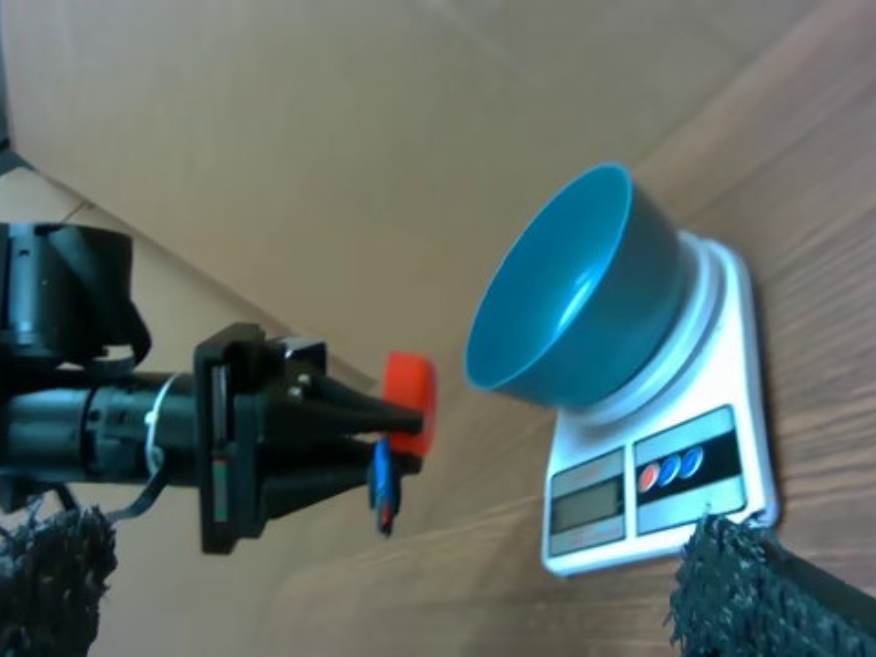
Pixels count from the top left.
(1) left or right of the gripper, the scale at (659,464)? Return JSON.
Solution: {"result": "right"}
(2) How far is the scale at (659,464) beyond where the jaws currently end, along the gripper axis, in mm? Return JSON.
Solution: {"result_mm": 187}
